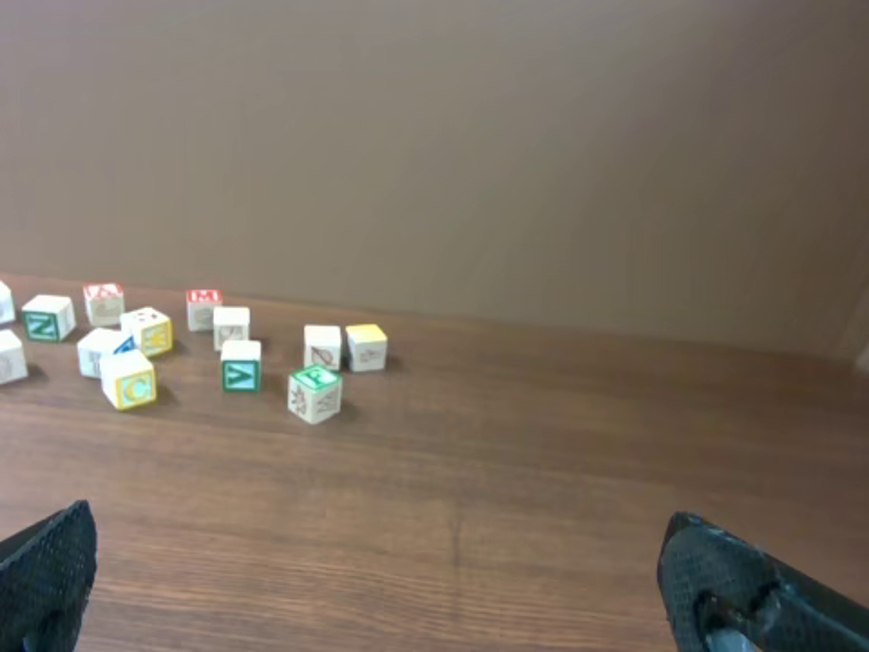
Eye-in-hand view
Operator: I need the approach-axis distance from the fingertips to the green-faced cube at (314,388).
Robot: 0.298 metres
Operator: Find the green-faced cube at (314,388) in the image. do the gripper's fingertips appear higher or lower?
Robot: lower
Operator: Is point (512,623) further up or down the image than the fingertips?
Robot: down
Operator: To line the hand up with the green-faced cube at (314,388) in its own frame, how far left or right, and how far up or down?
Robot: left: 0.048 metres, then down: 0.149 metres
